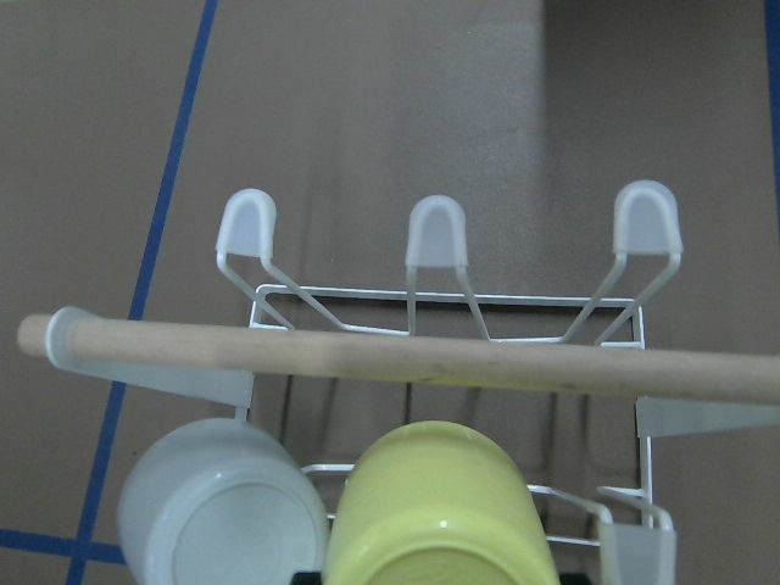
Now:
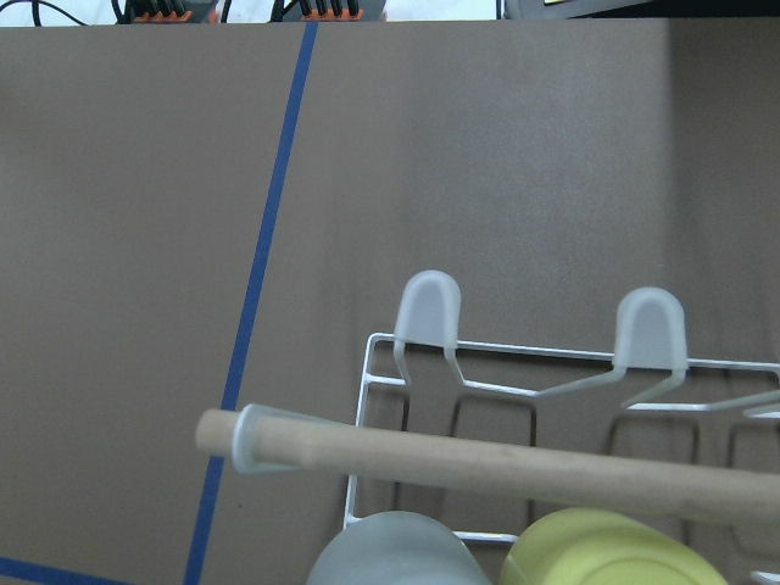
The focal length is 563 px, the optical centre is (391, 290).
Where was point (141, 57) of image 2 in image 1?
[48, 32]
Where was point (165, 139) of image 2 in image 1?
[69, 110]
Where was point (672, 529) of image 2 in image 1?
[533, 454]
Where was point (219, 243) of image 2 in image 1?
[120, 207]
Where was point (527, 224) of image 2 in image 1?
[410, 181]
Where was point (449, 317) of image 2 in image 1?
[263, 229]
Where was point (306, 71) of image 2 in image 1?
[206, 42]
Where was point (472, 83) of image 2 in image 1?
[362, 51]
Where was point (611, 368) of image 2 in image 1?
[482, 310]
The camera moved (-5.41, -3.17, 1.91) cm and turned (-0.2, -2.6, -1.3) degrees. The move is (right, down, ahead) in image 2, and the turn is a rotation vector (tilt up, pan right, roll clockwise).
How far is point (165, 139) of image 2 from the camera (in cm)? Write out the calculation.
Match in image 1: (69, 110)
Lens distortion: small
Corrected for the turn = (69, 110) rotated by (0.2, 2.6, 1.3) degrees = (106, 105)
Parallax in x = 106 - 165 = -59 px
Pixels from centre = 106 - 391 = -285 px
Depth = (focal length * move right - pixels from centre * move ahead) / parallax = (563 * (-5.41) - (-285) * 1.91) / (-59) = (-3045.83 - (-544.35)) / (-59) = -2501.48 / (-59) = 42.4 cm
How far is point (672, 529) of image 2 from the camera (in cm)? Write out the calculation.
Match in image 1: (533, 454)
Lens distortion: small
Corrected for the turn = (533, 454) rotated by (0.2, 2.6, 1.3) degrees = (557, 457)
Parallax in x = 557 - 672 = -115 px
Pixels from centre = 557 - 391 = 166 px
Depth = (focal length * move right - pixels from centre * move ahead) / parallax = (563 * (-5.41) - 166 * 1.91) / (-115) = (-3045.83 - 317.06) / (-115) = -3362.89 / (-115) = 29.2 cm
